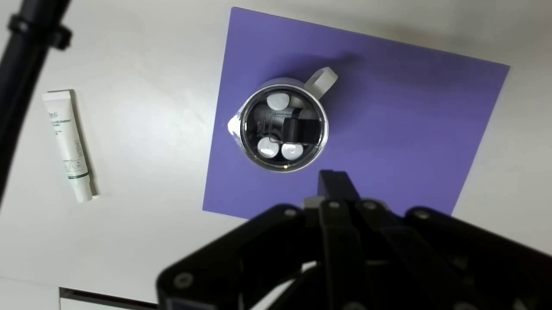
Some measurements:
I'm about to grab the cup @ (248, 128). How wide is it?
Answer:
The cup @ (248, 128): about 3.2 inches.
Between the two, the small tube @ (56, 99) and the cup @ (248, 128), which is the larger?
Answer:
It's the small tube.
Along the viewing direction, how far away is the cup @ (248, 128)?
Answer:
I'd estimate 11.8 inches.
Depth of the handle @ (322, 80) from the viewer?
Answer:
Approximately 11.6 inches.
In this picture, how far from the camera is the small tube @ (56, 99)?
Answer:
About 15.2 inches.
